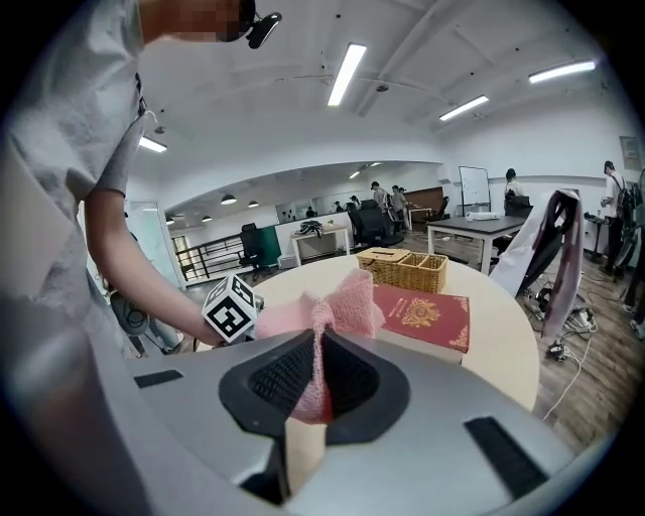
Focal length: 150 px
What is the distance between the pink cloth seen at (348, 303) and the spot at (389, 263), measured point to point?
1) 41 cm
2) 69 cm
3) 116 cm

1

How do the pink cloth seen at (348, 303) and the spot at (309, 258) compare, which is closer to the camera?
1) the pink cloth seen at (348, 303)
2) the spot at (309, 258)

1

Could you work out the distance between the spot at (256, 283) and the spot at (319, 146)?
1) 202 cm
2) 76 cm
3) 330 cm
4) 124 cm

3

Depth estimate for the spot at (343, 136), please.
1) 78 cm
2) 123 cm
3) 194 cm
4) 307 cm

4

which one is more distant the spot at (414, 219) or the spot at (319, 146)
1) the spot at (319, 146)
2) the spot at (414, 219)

2

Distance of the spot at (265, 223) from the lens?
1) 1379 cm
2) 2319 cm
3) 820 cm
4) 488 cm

4

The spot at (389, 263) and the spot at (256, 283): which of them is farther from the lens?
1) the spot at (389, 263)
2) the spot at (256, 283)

2

